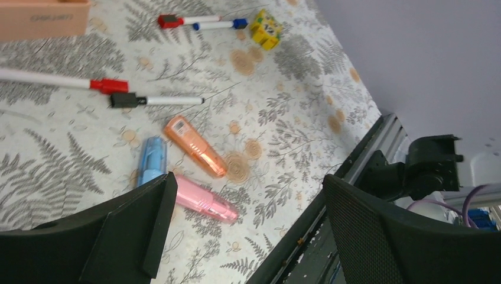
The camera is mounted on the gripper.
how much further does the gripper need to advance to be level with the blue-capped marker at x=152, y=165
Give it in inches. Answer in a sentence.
Projected onto the approach axis, the distance from the fingertips to the blue-capped marker at x=152, y=165 comes to 2.3in.
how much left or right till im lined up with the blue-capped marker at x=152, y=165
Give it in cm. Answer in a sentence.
Measured left/right from the fingertips, the blue-capped marker at x=152, y=165 sits 9.3cm left.
